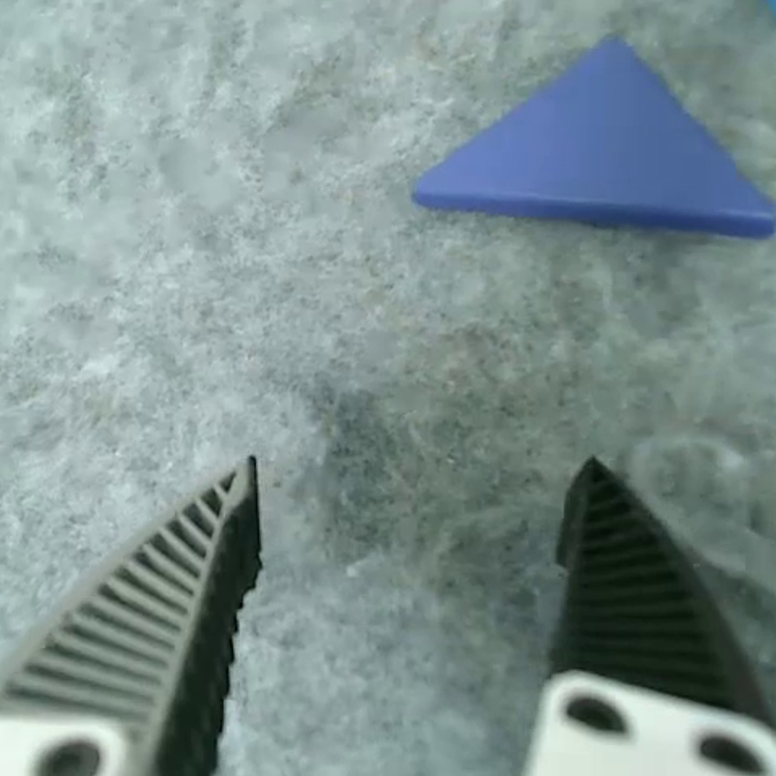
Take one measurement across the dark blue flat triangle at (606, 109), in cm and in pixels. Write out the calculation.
True size ≈ 3.3 cm
Opposite edges: (595, 223), (614, 38)
Apparent size = √((614 - 595)² + (223 - 38)²) = 186 px
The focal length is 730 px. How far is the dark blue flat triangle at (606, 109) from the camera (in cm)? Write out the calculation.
Depth = focal length × true size / apparent size = 730 × 3.3 / 186 = 13.0 cm
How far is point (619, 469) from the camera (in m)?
0.129
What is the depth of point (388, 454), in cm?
14.1
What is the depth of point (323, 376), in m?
0.146
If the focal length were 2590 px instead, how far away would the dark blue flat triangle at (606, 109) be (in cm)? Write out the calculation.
Depth = focal length × true size / apparent size = 2590 × 3.3 / 186 = 46.0 cm
